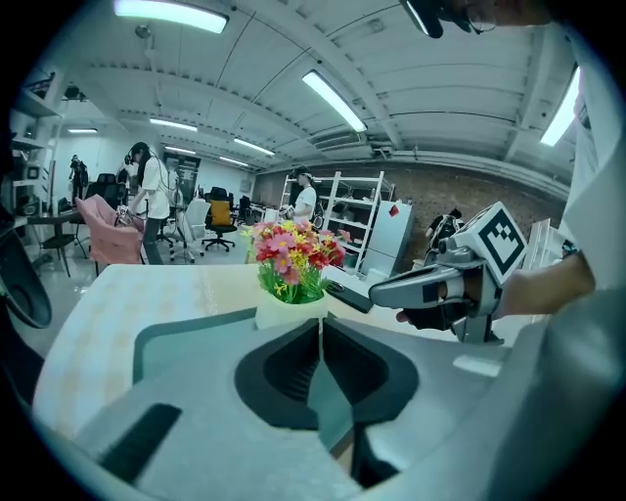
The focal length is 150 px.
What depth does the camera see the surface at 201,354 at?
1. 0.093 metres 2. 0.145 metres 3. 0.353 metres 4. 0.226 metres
2

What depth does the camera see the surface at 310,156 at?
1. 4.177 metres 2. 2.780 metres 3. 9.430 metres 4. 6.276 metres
1

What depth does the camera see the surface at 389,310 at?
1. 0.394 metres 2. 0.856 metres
1

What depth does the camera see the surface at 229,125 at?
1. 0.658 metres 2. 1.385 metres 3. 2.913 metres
3

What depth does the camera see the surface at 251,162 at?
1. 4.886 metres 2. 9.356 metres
1

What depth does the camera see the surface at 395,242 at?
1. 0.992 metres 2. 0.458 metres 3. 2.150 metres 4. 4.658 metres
3

